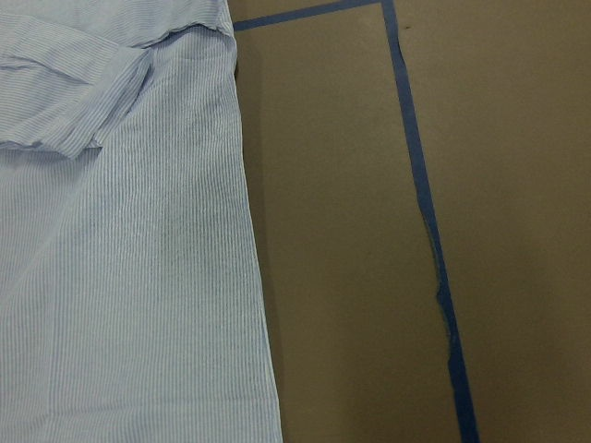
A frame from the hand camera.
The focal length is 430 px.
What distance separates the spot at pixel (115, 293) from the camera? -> 310 mm
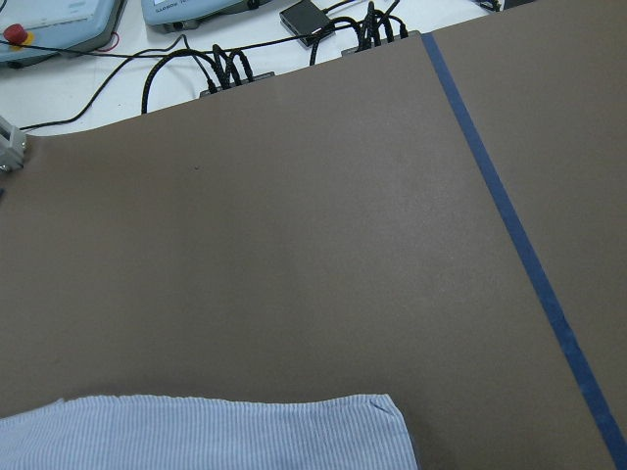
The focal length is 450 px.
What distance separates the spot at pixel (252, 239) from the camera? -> 332 mm
